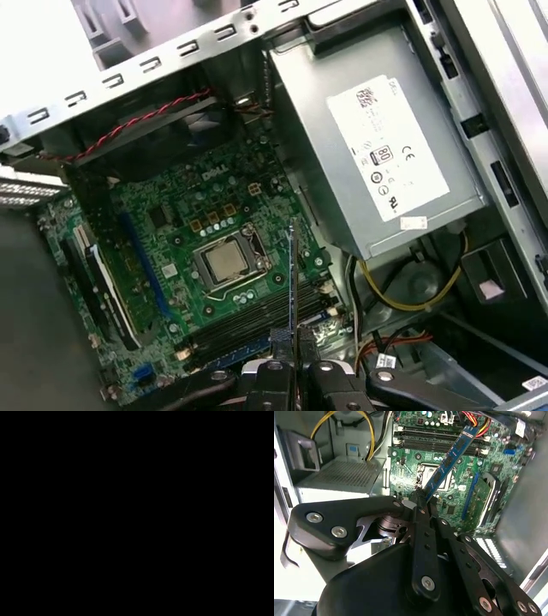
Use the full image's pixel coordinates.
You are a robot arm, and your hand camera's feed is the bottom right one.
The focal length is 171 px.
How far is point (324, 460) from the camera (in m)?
0.280
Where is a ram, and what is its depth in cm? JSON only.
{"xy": [449, 460], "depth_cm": 14.7}
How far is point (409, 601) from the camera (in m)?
0.061
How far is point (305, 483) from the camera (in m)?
0.198
